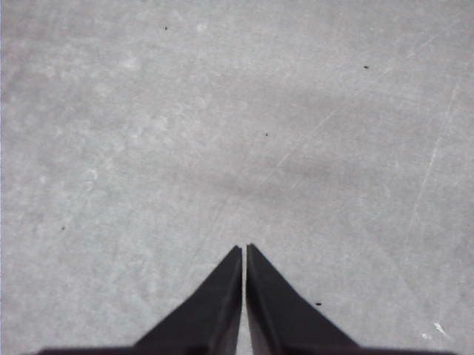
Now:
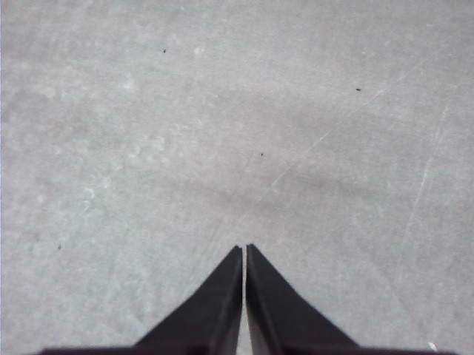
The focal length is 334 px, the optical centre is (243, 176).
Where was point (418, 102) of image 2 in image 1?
[428, 80]
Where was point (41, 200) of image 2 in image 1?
[43, 181]
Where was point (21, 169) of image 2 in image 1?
[22, 150]
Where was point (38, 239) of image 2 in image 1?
[41, 220]
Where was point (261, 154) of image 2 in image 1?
[266, 134]
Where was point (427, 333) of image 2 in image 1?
[433, 314]
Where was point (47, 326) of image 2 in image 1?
[53, 306]
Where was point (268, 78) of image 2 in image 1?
[273, 55]
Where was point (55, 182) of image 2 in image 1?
[58, 163]
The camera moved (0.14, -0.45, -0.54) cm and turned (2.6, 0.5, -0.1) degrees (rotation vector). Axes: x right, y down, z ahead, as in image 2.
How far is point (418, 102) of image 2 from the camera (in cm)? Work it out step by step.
Same point in image 1: (428, 80)
Lens distortion: small
With the camera's turn undone = (428, 80) rotated by (-2.6, -0.5, 0.1) degrees = (422, 97)
Disparity in y = 97 − 102 = -5 px, too small to triangulate
Estimated depth ≈ 36.4 cm
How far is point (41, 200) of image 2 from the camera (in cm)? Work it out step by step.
Same point in image 1: (43, 181)
Lens distortion: small
With the camera's turn undone = (43, 181) rotated by (-2.6, -0.5, 0.1) degrees = (39, 196)
Disparity in y = 196 − 200 = -4 px, too small to triangulate
Estimated depth ≈ 34.0 cm
